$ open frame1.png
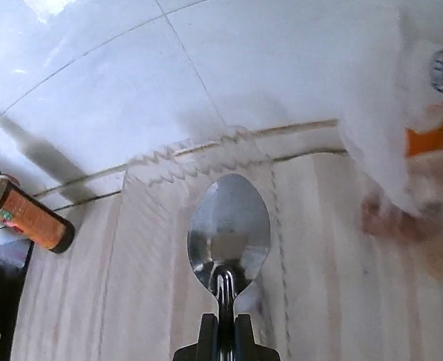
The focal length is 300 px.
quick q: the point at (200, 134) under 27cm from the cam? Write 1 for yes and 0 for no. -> 0
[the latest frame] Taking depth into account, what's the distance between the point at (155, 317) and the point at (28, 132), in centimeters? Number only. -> 32.2
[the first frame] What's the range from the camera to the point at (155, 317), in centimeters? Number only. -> 31.7
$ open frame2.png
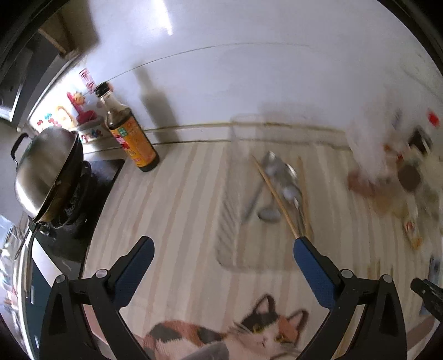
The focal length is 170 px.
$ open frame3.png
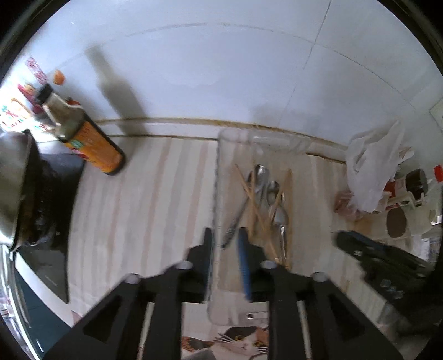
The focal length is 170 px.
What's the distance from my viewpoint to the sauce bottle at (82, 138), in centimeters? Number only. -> 18.2
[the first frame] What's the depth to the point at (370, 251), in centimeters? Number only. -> 27.6
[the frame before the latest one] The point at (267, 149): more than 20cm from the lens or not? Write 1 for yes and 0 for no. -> 1
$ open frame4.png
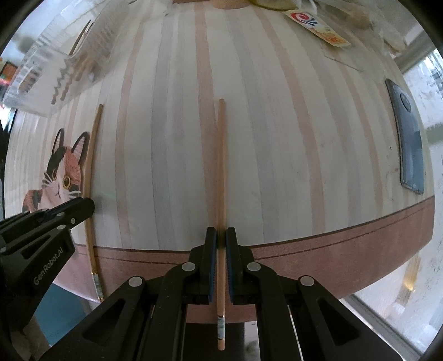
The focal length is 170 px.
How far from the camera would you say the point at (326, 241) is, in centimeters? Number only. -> 11.3
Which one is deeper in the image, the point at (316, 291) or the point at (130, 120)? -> point at (130, 120)
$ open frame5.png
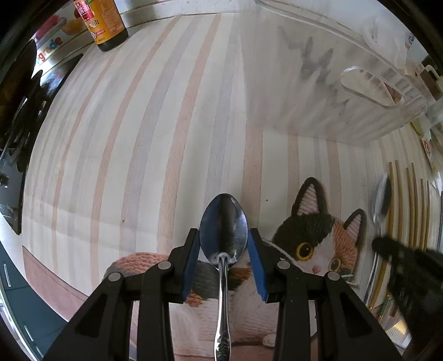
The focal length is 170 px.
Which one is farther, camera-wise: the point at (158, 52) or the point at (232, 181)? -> point at (158, 52)
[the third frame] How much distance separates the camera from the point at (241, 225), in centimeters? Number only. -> 28.4
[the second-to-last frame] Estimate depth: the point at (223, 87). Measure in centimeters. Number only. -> 12.7
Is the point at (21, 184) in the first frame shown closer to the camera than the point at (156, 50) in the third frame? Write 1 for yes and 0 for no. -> 0
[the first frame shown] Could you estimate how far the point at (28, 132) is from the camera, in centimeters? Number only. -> 37.0
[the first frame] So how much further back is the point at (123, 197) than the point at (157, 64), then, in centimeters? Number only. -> 16.8
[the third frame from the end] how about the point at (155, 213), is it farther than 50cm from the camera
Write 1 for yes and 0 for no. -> 0
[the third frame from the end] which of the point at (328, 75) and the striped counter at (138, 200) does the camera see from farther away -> striped counter at (138, 200)
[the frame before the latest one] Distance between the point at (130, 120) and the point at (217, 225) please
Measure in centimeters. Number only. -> 11.7
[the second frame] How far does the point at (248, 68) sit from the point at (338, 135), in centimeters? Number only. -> 25.3
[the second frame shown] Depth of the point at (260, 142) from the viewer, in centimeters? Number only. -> 37.4
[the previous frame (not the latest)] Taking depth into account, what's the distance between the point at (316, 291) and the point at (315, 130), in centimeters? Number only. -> 11.2
